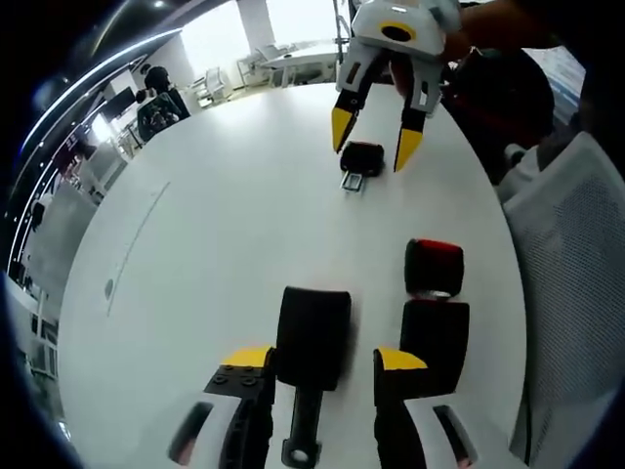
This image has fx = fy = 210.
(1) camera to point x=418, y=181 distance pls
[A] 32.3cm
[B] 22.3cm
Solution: B
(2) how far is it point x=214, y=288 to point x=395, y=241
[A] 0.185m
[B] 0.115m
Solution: A
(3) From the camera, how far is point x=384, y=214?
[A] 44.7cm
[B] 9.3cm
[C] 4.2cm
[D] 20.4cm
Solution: D
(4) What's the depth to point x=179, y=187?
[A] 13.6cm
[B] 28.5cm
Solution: B
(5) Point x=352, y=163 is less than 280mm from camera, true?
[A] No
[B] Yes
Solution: B
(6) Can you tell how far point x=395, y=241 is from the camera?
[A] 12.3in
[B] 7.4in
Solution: B
